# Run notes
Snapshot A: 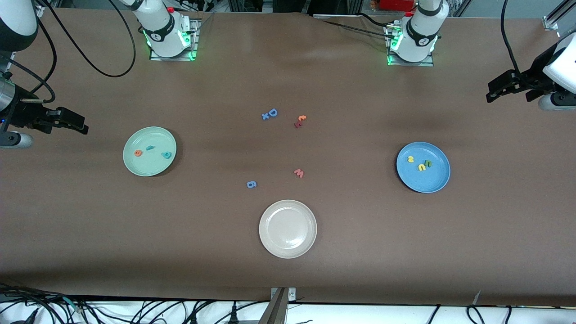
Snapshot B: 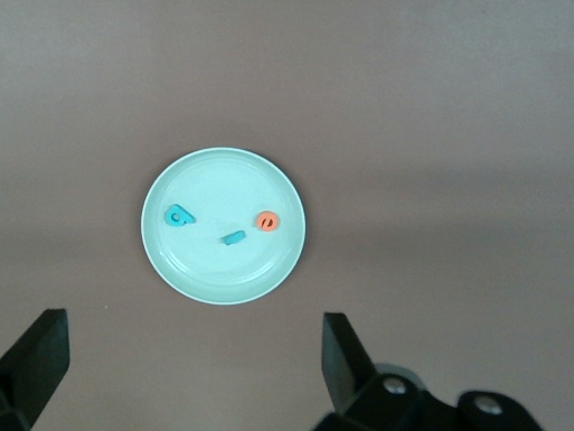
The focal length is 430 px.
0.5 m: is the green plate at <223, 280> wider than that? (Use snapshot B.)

no

